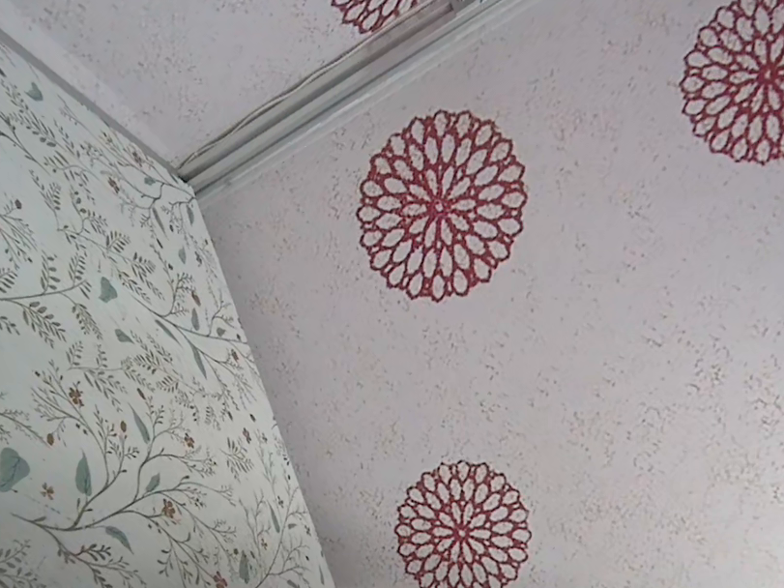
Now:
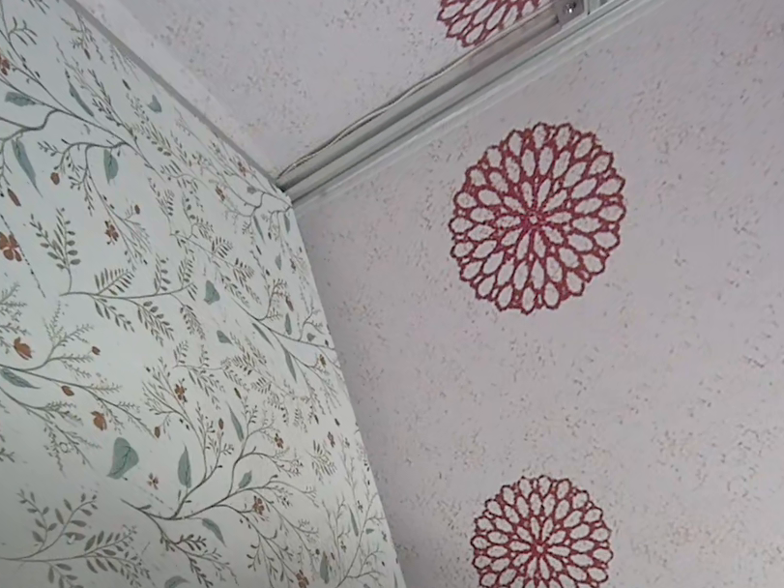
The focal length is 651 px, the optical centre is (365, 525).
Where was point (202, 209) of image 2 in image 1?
[94, 202]
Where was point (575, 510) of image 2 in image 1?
[494, 493]
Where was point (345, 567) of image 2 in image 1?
[267, 564]
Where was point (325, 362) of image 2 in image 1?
[237, 356]
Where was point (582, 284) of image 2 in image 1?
[489, 271]
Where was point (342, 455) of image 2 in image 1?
[259, 450]
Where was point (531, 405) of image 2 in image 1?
[446, 392]
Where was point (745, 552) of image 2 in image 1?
[654, 525]
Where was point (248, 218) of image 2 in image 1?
[147, 210]
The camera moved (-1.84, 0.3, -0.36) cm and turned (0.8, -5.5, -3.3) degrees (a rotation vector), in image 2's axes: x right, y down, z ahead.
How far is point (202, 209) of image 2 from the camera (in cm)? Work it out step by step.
Same point in image 1: (94, 202)
Lens distortion: small, but non-square pixels can throw off triangulation
Depth ≈ 60.6 cm
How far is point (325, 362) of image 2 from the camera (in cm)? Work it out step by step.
Same point in image 1: (237, 356)
Lens distortion: small, but non-square pixels can throw off triangulation
Depth ≈ 78.0 cm
